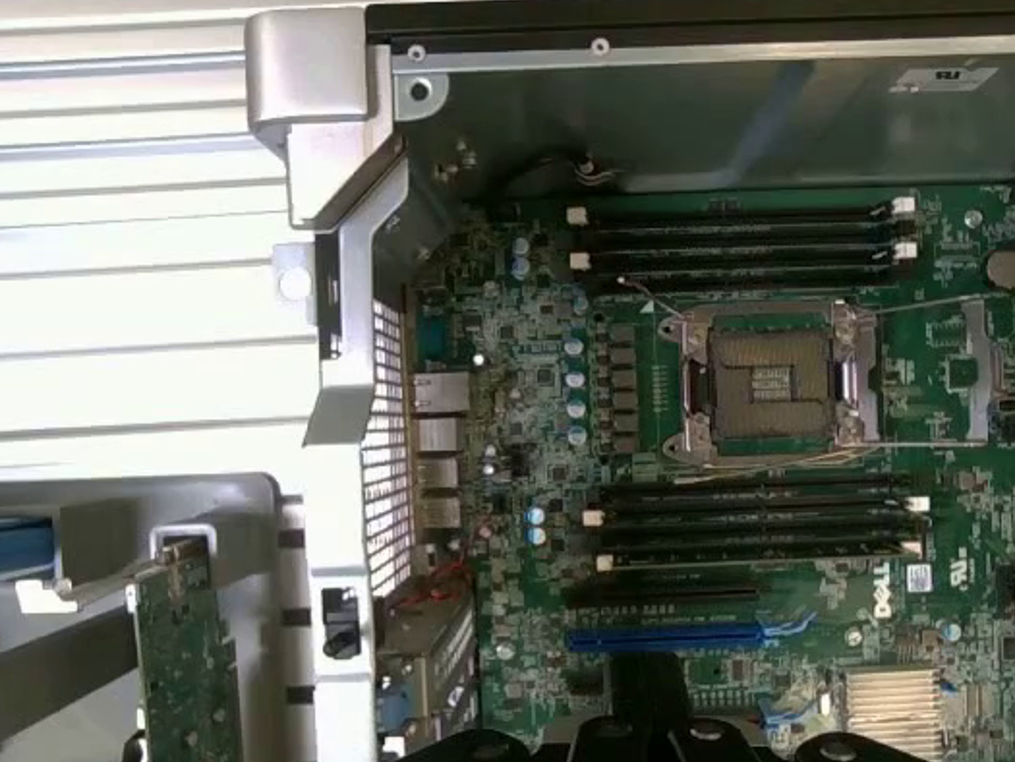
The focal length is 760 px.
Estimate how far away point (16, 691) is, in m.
0.280
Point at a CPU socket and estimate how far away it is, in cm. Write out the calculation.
Position in the image: (772, 372)
Edges: (681, 386), (866, 381)
Size in pixels = √((866 − 681)² + (386 − 381)²) = 185 px
True size ≈ 8.5 cm
Distance = focal length × true size / size in pixels = 760 × 8.5 / 185 = 34.9 cm
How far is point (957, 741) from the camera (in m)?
0.358
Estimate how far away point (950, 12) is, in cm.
21.0
